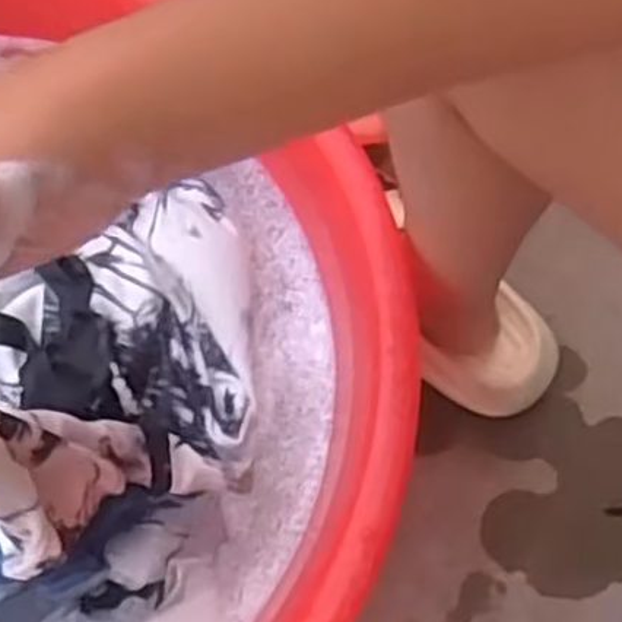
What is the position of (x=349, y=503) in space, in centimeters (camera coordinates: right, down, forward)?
(2.1, 10.6, 54.6)

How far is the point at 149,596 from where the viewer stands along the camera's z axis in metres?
0.614

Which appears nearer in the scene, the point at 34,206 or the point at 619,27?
the point at 34,206

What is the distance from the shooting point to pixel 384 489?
54.2 centimetres

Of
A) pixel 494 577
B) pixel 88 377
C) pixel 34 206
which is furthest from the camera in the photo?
pixel 494 577

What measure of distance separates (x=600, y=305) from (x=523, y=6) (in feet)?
1.722

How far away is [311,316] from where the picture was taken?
2.175 feet

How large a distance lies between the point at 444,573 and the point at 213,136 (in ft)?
1.737

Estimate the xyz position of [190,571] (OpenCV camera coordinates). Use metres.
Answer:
(-0.075, 0.162, 0.615)

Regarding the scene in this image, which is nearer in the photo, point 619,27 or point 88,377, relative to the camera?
point 619,27

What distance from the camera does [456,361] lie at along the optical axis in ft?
2.387

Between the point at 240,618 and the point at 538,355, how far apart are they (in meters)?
0.279

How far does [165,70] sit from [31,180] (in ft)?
0.137

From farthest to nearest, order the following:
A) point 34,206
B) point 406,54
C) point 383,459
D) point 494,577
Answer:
1. point 494,577
2. point 383,459
3. point 406,54
4. point 34,206

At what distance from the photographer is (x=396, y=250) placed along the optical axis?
1.935 ft

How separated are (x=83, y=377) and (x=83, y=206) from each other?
1.232ft

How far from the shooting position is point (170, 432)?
0.621 metres

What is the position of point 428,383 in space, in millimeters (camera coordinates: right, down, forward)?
(89, 55, 746)

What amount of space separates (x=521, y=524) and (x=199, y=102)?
0.554 metres

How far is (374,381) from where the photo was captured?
1.864 ft

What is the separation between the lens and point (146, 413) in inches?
24.41

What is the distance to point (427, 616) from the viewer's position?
699 mm

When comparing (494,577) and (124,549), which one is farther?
(494,577)
